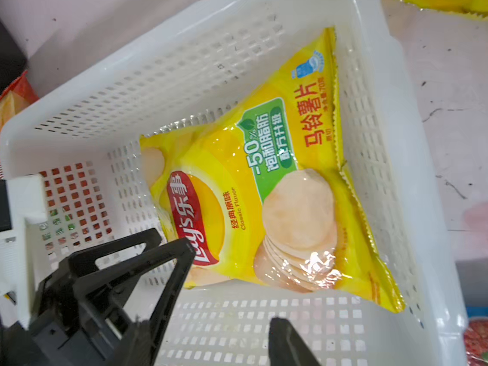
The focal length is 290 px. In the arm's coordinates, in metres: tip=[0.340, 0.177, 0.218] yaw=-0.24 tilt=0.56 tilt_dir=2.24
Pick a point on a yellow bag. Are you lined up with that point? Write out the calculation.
Yellow bag: at (251, 190)
Going straight down, the gripper lands at: (284, 229)
Gap right in the picture ≈ -0.025 m
Gap up in the picture ≈ 0.023 m
Picture right, in the arm's axes = (cos(yaw), sin(yaw)) = (cos(-0.24), sin(-0.24)) = (0.971, -0.238)
Picture up, in the arm's axes = (-sin(yaw), cos(yaw)) = (0.238, 0.971)
Move = gap right · picture right + gap up · picture up = -0.025 · (0.971, -0.238) + 0.023 · (0.238, 0.971) = (-0.019, 0.028) m
Goal = tip + move = (0.340, 0.177) + (-0.019, 0.028) = (0.321, 0.205) m
Distance to move = √((-0.019)² + 0.028²) = 0.034 m
Lined up (within 0.02 m)? 0.034 ≥ 0.02, so no
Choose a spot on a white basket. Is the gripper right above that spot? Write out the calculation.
White basket: at (182, 73)
Going straight down, the gripper lands at: (284, 229)
Gap right in the picture ≈ -0.092 m
Gap up in the picture ≈ 0.106 m
Picture right, in the arm's axes = (cos(yaw), sin(yaw)) = (cos(-0.24), sin(-0.24)) = (0.971, -0.238)
Picture up, in the arm's axes = (-sin(yaw), cos(yaw)) = (0.238, 0.971)
Move = gap right · picture right + gap up · picture up = -0.092 · (0.971, -0.238) + 0.106 · (0.238, 0.971) = (-0.064, 0.125) m
Goal = tip + move = (0.340, 0.177) + (-0.064, 0.125) = (0.276, 0.302) m
Distance to move = √((-0.064)² + 0.125²) = 0.140 m
Lined up (within 0.02 m)? 0.140 ≥ 0.02, so no
